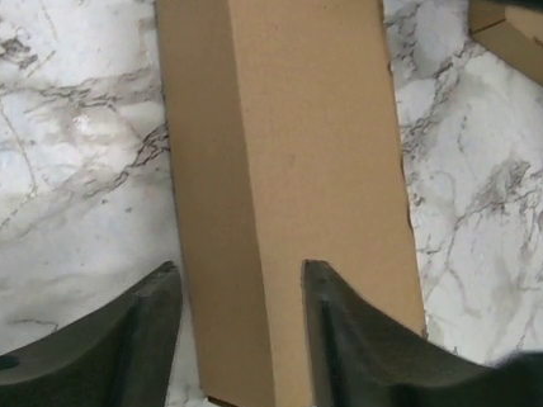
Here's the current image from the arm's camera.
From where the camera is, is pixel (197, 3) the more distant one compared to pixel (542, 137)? no
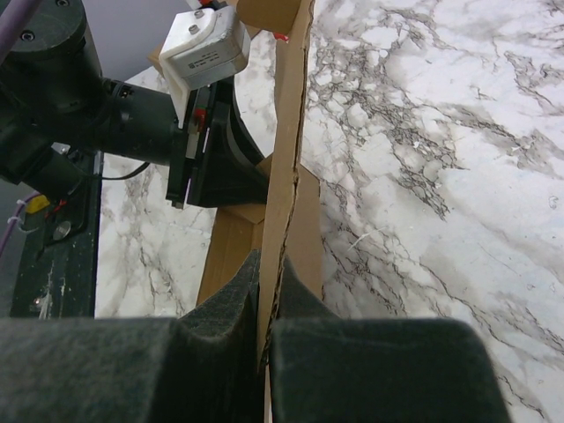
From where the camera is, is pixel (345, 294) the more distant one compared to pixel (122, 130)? yes
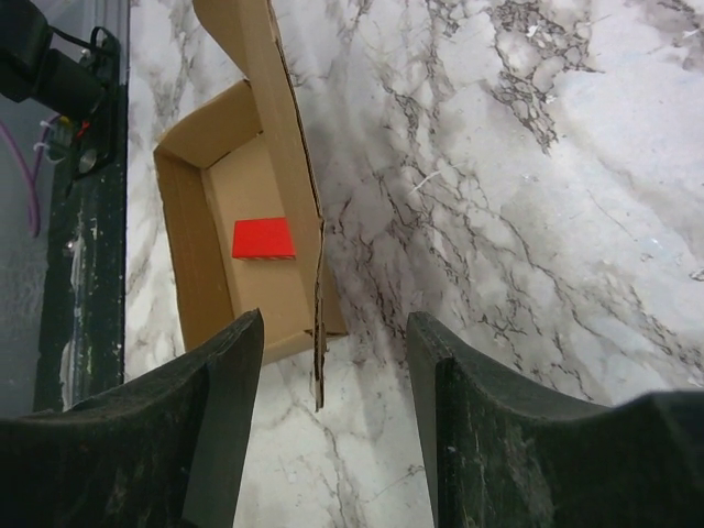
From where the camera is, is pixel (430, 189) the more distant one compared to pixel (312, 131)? no
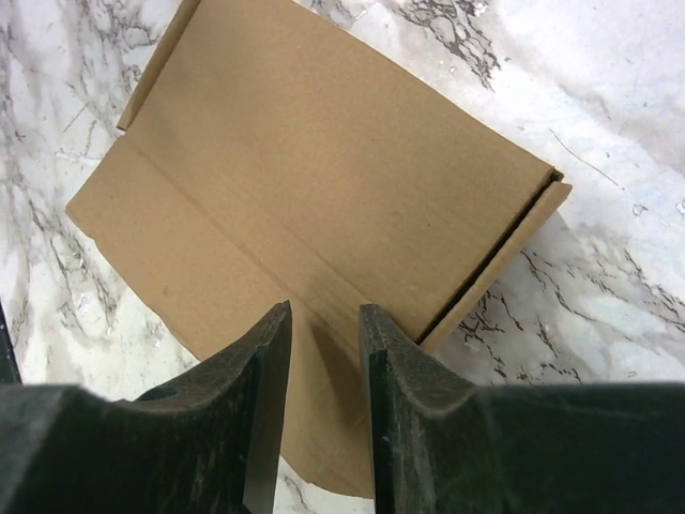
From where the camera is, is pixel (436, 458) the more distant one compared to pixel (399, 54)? no
